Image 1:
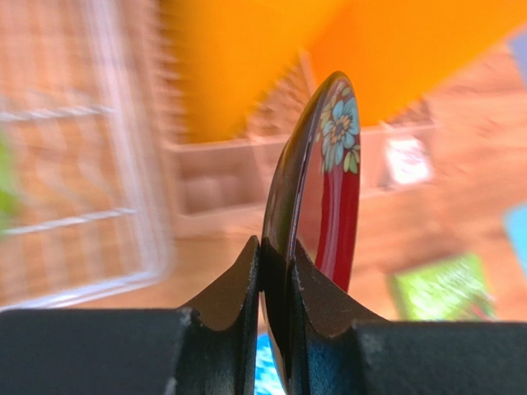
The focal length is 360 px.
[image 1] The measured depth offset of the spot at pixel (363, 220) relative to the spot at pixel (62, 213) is 11 centimeters.
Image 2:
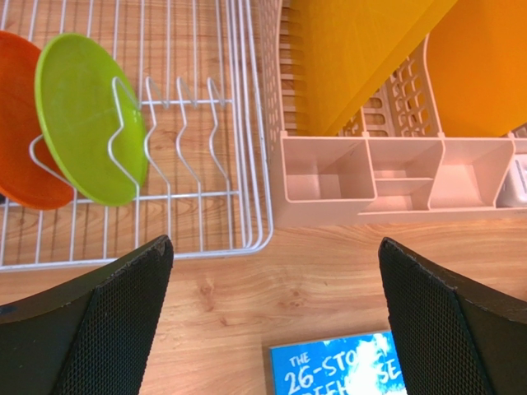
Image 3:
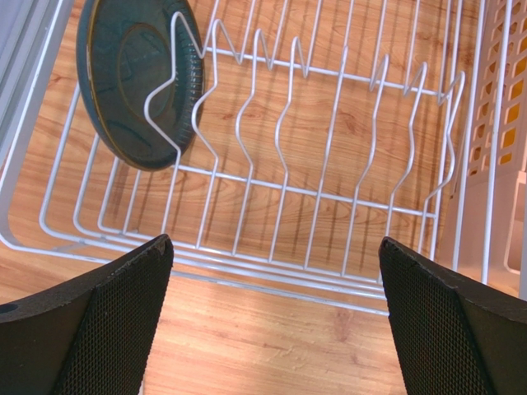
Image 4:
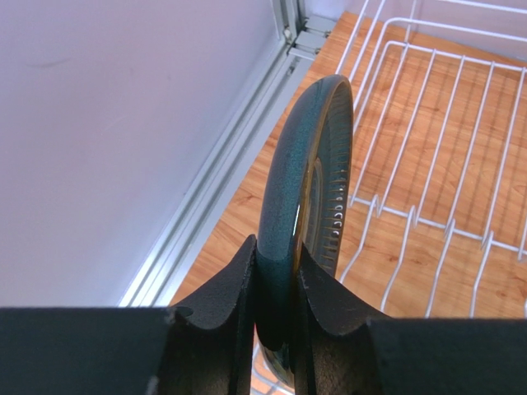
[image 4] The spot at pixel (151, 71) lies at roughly 33 centimeters from the camera.
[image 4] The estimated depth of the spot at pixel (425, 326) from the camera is 3 centimeters.
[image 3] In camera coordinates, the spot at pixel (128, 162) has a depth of 24 centimeters.
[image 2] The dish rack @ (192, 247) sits 37 centimeters from the camera.
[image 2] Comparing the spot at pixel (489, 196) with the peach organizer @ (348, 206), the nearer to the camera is the peach organizer @ (348, 206).
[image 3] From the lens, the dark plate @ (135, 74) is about 26 centimeters away.
